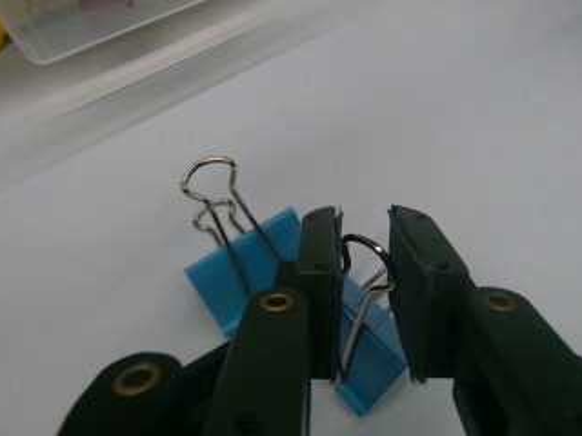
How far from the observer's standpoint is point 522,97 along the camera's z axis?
0.191 meters

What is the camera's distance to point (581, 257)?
0.470ft

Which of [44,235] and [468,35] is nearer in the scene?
[44,235]

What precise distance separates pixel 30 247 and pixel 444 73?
0.211m

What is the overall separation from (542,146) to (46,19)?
228 millimetres

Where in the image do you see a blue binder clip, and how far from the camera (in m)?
(246, 264), 0.137 m

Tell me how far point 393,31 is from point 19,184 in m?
0.209

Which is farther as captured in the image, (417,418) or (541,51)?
(541,51)

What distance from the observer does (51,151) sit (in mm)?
197

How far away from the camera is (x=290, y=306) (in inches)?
2.66

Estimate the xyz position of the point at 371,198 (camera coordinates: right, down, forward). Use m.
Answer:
(0.035, -0.008, 0.166)

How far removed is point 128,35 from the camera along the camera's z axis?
0.242 metres

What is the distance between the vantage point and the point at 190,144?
192mm

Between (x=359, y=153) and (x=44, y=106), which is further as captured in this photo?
(x=44, y=106)

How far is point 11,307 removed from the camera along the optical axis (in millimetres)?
155

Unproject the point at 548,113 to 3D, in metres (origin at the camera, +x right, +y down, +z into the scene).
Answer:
(0.126, -0.052, 0.183)

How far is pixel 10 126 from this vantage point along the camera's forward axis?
0.208 metres

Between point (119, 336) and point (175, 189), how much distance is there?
65 mm
